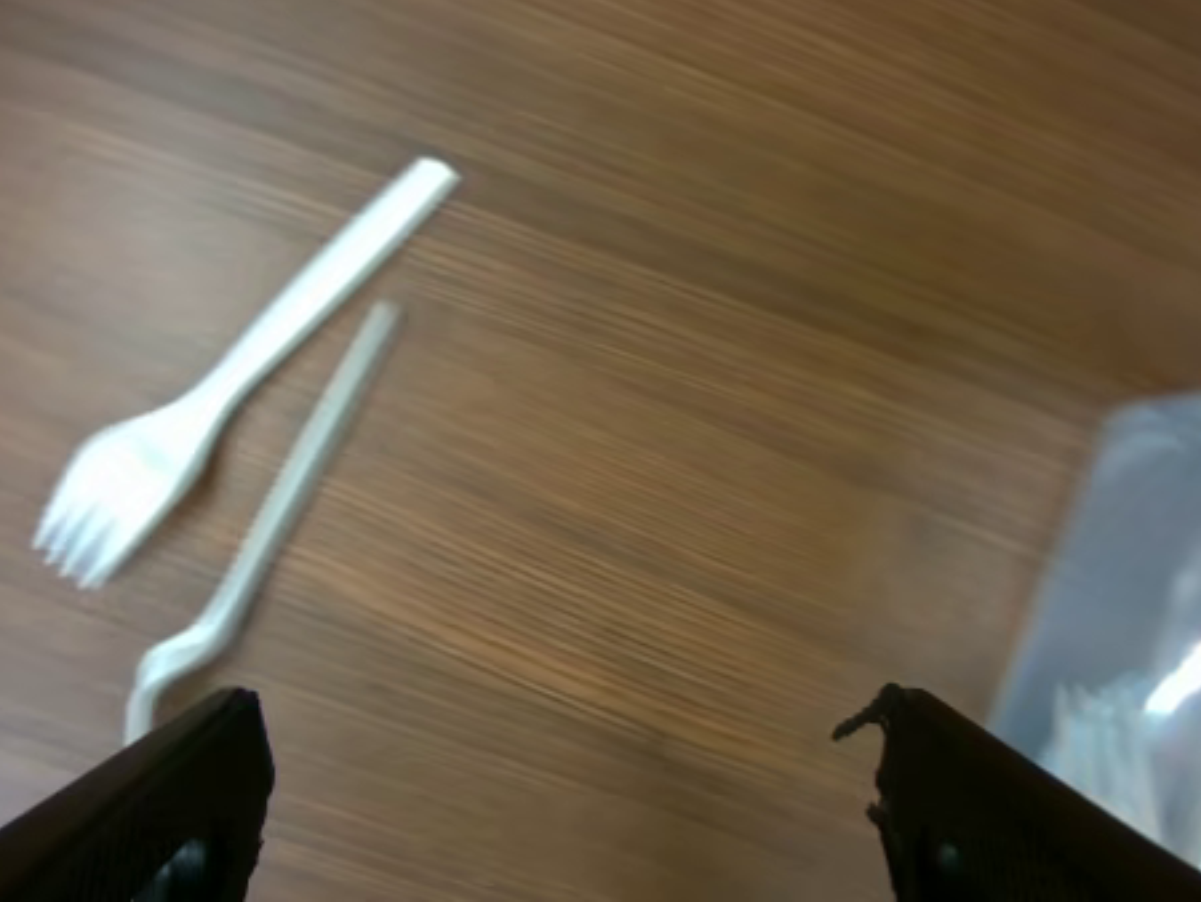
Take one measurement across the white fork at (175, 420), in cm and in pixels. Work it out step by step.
Physical size ≈ 14.2 cm
Endpoints: (51, 561), (360, 211)
Size in pixels = √((360 − 51)² + (561 − 211)²) = 467 px
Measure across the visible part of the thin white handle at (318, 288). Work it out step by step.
Physical size ≈ 10.2 cm
Endpoints: (209, 398), (443, 164)
Size in pixels = √((443 − 209)² + (398 − 164)²) = 331 px
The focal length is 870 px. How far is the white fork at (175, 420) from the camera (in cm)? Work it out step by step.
Depth = focal length × physical size / size in pixels = 870 × 14.2 / 467 = 26.5 cm
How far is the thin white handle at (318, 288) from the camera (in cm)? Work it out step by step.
Depth = focal length × physical size / size in pixels = 870 × 10.2 / 331 = 26.8 cm
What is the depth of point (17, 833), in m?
0.063
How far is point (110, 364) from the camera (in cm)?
26.4
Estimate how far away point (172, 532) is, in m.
0.263
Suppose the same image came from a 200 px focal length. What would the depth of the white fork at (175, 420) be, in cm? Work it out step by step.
Depth = focal length × physical size / size in pixels = 200 × 14.2 / 467 = 6.1 cm
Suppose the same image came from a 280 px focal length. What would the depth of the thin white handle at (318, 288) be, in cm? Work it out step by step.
Depth = focal length × physical size / size in pixels = 280 × 10.2 / 331 = 8.6 cm
